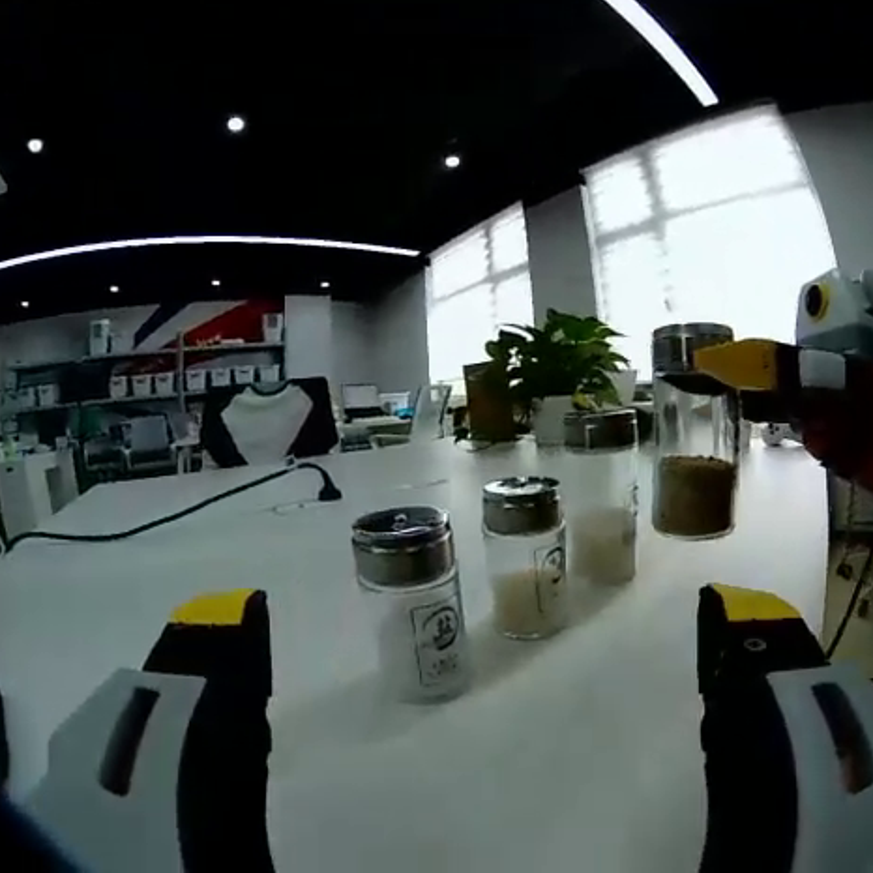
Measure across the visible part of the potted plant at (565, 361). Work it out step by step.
True size ≈ 33.0 cm
Edges: (510, 399), (610, 330)
Size in pixels = sqrt((610 - 510)^2 + (399 - 330)^2) = 121 px
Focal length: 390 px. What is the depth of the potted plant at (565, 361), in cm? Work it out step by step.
Depth = focal length * true size / size in pixels = 390 * 33.0 / 121 = 106.4 cm
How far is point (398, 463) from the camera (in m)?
0.90
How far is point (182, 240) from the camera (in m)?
2.52
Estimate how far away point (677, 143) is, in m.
1.99
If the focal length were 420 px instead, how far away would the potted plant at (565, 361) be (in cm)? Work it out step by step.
Depth = focal length * true size / size in pixels = 420 * 33.0 / 121 = 114.5 cm
